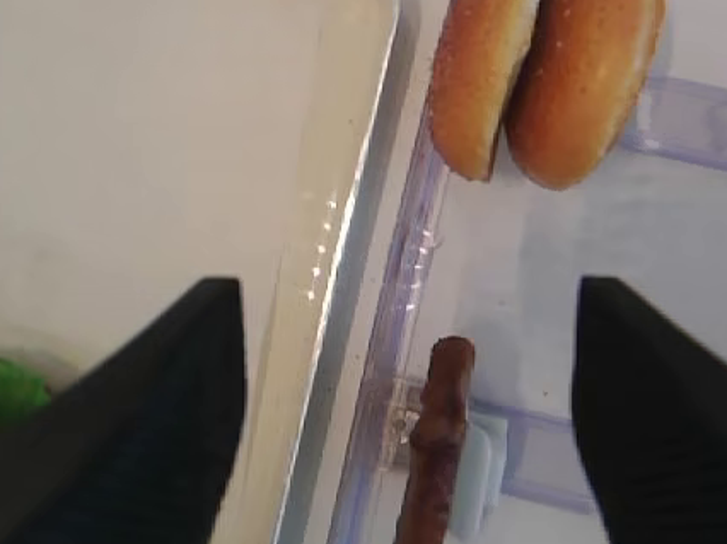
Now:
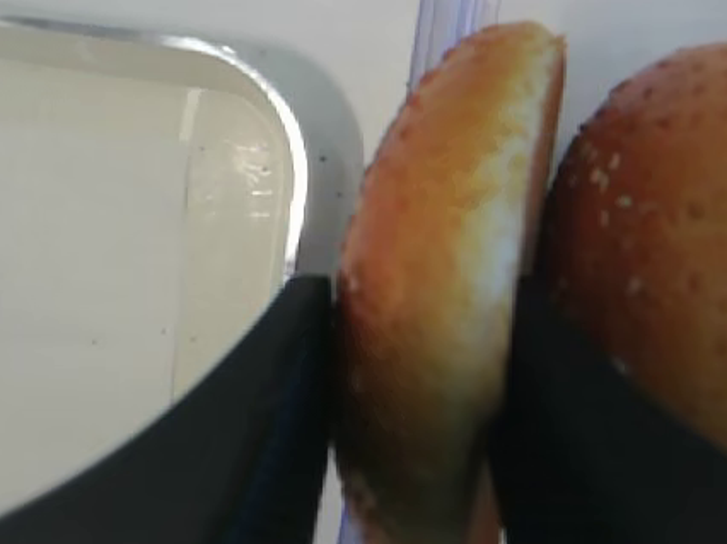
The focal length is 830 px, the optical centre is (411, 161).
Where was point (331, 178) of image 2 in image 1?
[404, 31]
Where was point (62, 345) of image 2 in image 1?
[237, 115]
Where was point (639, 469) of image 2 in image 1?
on the gripper
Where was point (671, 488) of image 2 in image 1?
on the gripper
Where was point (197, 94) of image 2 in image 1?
out of view
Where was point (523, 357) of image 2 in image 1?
on the gripper
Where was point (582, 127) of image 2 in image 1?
out of view
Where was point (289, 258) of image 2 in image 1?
[381, 64]
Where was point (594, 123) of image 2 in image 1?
out of view
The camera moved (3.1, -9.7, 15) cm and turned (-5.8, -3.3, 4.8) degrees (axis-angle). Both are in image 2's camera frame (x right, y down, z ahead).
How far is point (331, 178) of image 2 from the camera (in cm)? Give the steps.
Same point in image 1: (404, 31)
Lens distortion: small
Without the rotation = (404, 31) rotated by (5.8, 3.3, -4.8) degrees = (438, -58)
Parallax in y = -58 - 178 = -236 px
Pixels from centre = -58 - 161 = -219 px
Depth = (focal length × move down - pixels from centre × move ahead) / parallax = (830 × (-9.7) - (-219) × 15) / (-236) = (-8051 - (-3285)) / (-236) = -4766 / (-236) = 20.2 cm
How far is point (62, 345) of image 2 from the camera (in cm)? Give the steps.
Same point in image 1: (237, 115)
Lens distortion: small
Without the rotation = (237, 115) rotated by (5.8, 3.3, -4.8) degrees = (278, 44)
Parallax in y = 44 - 345 = -301 px
Pixels from centre = 44 - 161 = -117 px
Depth = (focal length × move down - pixels from centre × move ahead) / parallax = (830 × (-9.7) - (-117) × 15) / (-301) = (-8051 - (-1755)) / (-301) = -6296 / (-301) = 20.9 cm
